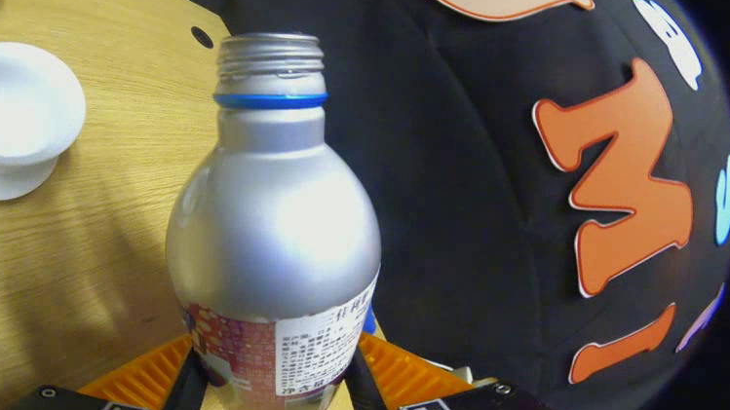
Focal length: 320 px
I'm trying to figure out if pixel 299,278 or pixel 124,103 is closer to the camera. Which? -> Pixel 299,278
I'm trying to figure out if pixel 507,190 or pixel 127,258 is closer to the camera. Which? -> Pixel 127,258
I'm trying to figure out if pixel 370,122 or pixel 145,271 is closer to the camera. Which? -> Pixel 145,271
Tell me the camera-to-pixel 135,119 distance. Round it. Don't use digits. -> Twenty-two centimetres
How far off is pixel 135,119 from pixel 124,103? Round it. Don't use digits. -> Two centimetres
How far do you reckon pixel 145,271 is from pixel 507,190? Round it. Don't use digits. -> Forty-three centimetres
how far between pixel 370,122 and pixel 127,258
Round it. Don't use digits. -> Thirty-eight centimetres
